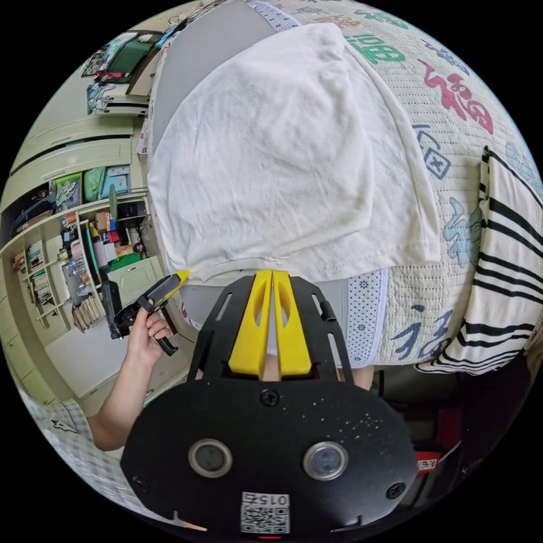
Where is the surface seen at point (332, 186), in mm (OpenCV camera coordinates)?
(59, -84, 131)

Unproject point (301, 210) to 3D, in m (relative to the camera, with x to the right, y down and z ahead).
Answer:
(0.032, -0.069, 0.157)

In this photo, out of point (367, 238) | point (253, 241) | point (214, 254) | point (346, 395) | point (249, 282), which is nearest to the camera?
point (346, 395)

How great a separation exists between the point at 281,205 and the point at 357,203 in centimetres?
8.0

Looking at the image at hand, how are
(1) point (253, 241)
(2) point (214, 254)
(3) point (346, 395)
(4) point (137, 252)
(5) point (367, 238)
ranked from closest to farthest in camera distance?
(3) point (346, 395) < (5) point (367, 238) < (1) point (253, 241) < (2) point (214, 254) < (4) point (137, 252)

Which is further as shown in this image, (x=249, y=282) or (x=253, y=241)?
(x=253, y=241)

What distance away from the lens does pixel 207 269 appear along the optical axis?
27.8 cm

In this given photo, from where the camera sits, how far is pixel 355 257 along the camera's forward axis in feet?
0.50

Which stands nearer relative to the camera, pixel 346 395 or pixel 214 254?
pixel 346 395

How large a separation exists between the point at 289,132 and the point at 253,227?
0.392 feet

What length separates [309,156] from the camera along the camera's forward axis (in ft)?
0.42

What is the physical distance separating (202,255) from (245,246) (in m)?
0.10

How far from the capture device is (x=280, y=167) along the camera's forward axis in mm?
148

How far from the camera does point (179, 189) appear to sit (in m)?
0.24

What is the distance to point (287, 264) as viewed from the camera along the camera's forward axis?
0.636 ft

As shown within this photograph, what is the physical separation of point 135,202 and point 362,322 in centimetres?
212.0

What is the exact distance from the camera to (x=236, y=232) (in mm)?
212

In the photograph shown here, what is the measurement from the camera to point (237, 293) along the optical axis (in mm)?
95

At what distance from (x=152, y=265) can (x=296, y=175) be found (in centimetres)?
198.8

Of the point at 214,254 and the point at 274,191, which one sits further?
the point at 214,254

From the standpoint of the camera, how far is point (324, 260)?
16.9cm

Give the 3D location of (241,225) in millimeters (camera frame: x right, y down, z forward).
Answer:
(-39, -67, 204)

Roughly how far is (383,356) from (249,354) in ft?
0.75
